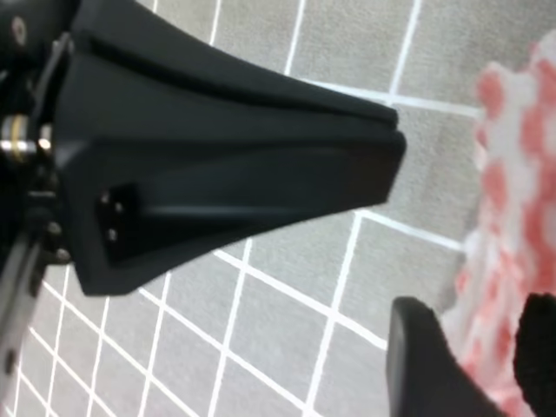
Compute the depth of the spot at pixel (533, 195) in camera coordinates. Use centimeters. It's roughly 14.2 cm from the lens.
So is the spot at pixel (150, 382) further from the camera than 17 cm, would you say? yes
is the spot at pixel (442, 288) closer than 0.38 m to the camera yes
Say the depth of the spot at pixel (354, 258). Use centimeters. Roughly 18.3 cm from the viewpoint.
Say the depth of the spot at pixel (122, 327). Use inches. Roughly 11.4 in.
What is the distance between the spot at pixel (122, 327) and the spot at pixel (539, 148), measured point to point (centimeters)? My estimate is 22.5 cm.
